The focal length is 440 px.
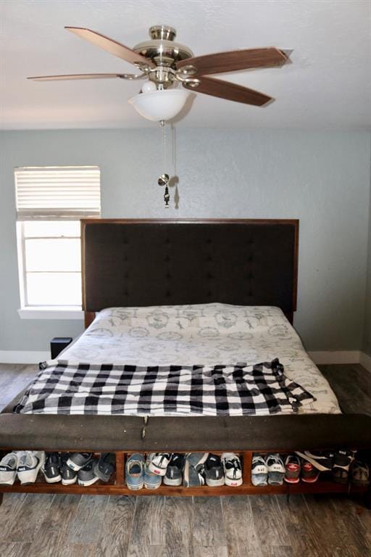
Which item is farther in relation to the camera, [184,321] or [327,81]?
[184,321]

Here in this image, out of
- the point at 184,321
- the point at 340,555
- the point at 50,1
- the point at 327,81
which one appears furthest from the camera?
the point at 184,321

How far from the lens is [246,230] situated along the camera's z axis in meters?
4.01

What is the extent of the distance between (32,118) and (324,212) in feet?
8.68

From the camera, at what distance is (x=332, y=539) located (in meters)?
1.97

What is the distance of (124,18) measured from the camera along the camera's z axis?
5.59 feet

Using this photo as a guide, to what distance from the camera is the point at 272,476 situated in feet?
7.00

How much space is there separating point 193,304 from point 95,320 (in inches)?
35.2

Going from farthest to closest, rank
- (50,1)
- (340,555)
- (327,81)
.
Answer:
(327,81)
(340,555)
(50,1)

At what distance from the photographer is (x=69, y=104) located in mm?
3045

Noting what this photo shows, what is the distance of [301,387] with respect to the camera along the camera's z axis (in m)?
2.46

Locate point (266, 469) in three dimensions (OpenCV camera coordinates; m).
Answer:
(0.39, 0.92, 2.13)

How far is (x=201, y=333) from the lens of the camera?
363 cm

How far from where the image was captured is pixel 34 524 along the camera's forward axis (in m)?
2.08

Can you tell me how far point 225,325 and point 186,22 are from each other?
2.41 meters

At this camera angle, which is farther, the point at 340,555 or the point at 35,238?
the point at 35,238

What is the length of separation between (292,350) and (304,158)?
1832mm

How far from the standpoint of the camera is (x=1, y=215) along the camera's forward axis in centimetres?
412

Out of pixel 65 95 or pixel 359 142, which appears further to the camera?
pixel 359 142

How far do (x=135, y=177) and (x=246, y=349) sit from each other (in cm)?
188

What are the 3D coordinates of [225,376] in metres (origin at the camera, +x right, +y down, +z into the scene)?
(0.24, 0.58, 2.59)

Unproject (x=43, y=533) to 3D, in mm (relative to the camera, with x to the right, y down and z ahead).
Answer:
(-647, 1164, 2018)

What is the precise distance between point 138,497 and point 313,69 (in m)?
2.37
